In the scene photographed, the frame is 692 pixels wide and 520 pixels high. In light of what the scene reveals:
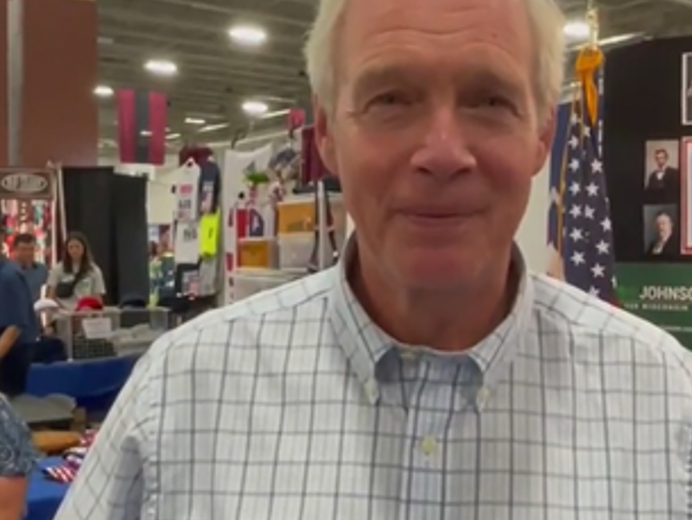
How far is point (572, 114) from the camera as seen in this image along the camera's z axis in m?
3.08

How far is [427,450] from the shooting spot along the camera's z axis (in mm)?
934

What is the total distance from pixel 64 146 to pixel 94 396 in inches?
113

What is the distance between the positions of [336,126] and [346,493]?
354mm

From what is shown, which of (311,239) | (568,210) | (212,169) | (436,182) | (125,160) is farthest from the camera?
(125,160)

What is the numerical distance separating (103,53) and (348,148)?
15426 millimetres

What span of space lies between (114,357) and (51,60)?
2.83 meters

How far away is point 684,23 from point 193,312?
287 inches

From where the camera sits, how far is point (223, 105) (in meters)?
20.6

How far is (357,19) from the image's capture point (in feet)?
3.04

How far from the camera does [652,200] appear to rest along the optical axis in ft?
9.71

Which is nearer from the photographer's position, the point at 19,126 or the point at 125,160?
the point at 19,126

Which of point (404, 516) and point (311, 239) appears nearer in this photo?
point (404, 516)

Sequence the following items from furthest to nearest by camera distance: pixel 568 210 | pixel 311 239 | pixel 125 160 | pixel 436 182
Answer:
pixel 125 160, pixel 311 239, pixel 568 210, pixel 436 182

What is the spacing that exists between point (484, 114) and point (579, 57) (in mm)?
2226

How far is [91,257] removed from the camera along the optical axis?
7.72 metres

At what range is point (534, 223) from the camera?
3.76 metres

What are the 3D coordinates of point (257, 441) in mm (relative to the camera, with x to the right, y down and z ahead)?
(-87, 182, 981)

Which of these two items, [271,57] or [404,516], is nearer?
[404,516]

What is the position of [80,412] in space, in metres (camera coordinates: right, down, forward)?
(-1.28, 0.74, 4.89)

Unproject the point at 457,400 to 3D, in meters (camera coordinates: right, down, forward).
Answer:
(0.11, 0.14, 0.95)

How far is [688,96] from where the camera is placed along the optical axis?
2819 millimetres

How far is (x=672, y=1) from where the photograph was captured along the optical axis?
10.6 meters
